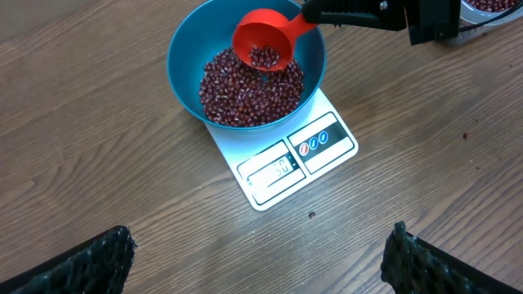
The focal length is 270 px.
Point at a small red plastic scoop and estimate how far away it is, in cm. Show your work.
Location: (263, 44)
Endpoints: (244, 17), (294, 53)
Span in pixels = sqrt((294 - 244)**2 + (53 - 17)**2) = 62 px
Physical span ~ 5.8 cm
Distance from the camera = focal length * physical span / span in pixels = 270 * 5.8 / 62 = 25.3 cm
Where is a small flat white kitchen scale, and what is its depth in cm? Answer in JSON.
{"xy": [286, 167], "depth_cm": 32.5}
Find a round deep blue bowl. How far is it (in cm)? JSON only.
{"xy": [184, 60], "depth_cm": 30.4}
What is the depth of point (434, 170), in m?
0.332
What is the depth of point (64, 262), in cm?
6.6
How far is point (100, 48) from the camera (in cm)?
41.6
